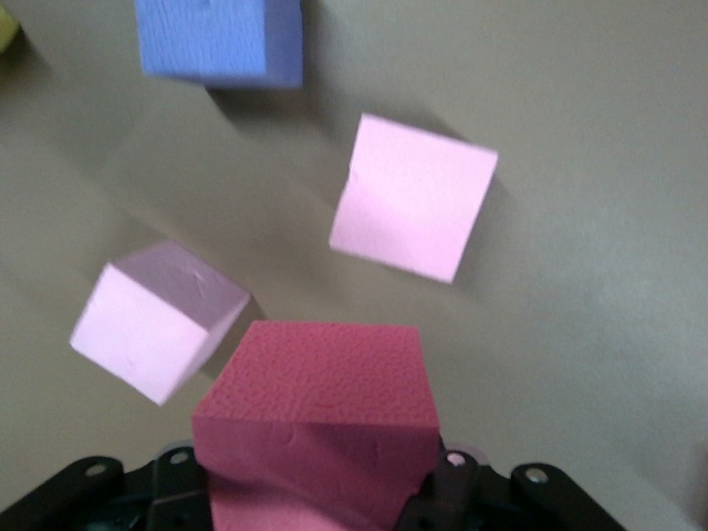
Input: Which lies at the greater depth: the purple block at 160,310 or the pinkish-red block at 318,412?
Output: the purple block
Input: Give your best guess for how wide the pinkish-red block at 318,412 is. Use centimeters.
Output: about 5.7cm
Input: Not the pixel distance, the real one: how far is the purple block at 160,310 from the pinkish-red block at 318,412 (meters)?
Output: about 0.155m
